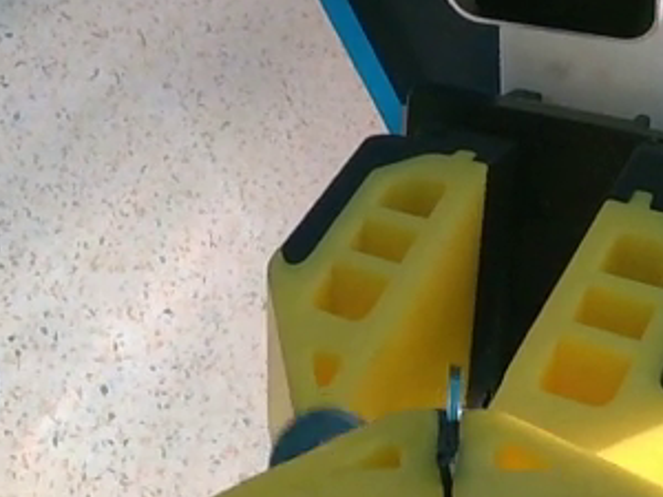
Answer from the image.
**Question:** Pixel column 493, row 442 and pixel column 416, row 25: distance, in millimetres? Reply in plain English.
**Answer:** As the crow flies, pixel column 493, row 442 to pixel column 416, row 25 is 606 mm.

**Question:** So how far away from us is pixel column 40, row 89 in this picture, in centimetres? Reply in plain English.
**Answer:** Pixel column 40, row 89 is at a depth of 35.4 cm.

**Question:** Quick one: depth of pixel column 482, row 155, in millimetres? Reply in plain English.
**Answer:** Pixel column 482, row 155 sits 156 mm from the camera.

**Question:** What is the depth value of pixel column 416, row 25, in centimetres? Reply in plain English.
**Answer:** Pixel column 416, row 25 lies at roughly 65.5 cm from the camera.

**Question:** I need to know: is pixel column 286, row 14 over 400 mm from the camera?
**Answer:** yep

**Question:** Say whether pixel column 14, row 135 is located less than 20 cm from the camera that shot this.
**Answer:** nope

